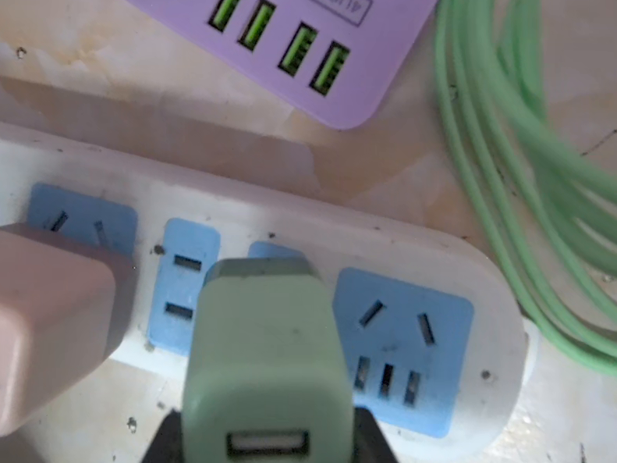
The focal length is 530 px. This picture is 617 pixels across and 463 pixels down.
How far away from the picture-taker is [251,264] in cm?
12.5

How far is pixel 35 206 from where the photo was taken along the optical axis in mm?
146

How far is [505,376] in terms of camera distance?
140 millimetres

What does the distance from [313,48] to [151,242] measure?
0.07 metres

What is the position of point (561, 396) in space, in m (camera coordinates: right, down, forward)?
(0.072, 0.043, 0.168)

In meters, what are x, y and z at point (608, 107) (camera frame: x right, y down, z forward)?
(0.084, -0.034, 0.151)

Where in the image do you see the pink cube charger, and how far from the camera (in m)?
[4, 318], 0.101 m

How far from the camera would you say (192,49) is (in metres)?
0.16

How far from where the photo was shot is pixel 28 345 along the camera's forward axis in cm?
10.3

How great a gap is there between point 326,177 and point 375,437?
0.09 m

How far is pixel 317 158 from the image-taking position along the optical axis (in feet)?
0.54

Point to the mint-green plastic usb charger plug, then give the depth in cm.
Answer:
(266,343), 8.9 cm

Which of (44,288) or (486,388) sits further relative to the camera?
(486,388)

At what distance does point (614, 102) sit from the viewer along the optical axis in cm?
15.1

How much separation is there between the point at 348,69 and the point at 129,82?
0.261ft

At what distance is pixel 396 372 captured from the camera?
0.467 ft

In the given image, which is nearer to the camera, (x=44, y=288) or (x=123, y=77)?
(x=44, y=288)

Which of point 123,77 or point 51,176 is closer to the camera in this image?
point 51,176

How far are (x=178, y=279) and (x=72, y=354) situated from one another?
3.3 cm
